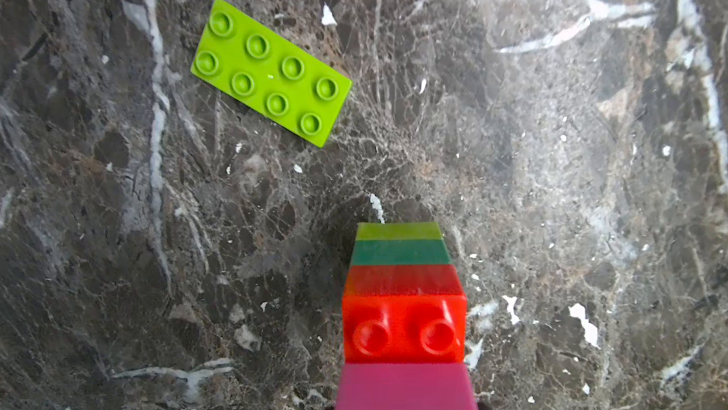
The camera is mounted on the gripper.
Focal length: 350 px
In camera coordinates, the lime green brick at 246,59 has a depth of 153 millimetres.
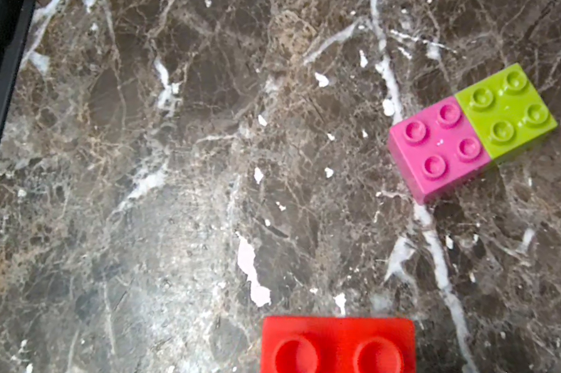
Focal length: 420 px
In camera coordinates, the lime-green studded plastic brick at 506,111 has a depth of 179 millimetres.
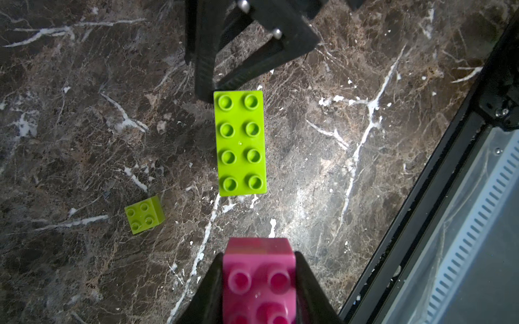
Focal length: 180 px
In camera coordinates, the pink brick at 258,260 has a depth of 79 millimetres.
